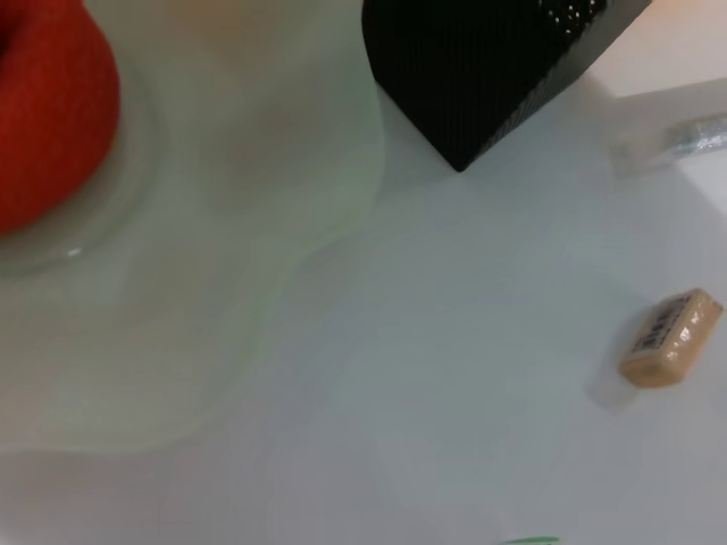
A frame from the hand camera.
Is the point at (x=214, y=525) at a shallower depth than the point at (x=508, y=366)? Return a boolean.
True
How far into the scene is the point at (x=598, y=361), counting from the camera? Answer in millimeters.
239 mm
Tell me how far into the scene the point at (x=673, y=70) sits, measured from the camera. Answer in millimeters.
284 mm
Please report the distance between the lens and the point at (x=571, y=19). Answer in millimeters.
174 mm
Tell me how far into the scene the point at (x=248, y=175) sits, measured from the camera. Answer in millimeters.
227 mm
Find the real distance, not the image one, between the point at (x=214, y=525) and the point at (x=248, y=175). Answer in millimeters.
108 mm
Judging from the image, how far is the point at (x=598, y=361) from the point at (x=673, y=70)? Answer in millimeters.
130 mm
